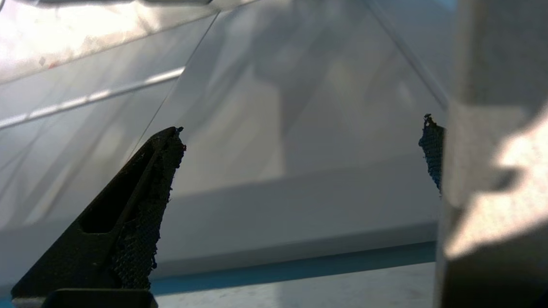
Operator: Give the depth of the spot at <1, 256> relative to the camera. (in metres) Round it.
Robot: 0.26 metres
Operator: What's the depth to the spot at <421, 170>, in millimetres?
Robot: 204 millimetres
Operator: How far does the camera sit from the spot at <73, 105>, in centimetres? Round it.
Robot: 52 centimetres
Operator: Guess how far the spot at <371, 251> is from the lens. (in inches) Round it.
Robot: 7 inches
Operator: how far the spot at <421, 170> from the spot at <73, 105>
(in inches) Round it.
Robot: 21 inches
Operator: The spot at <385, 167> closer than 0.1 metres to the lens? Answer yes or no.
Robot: no
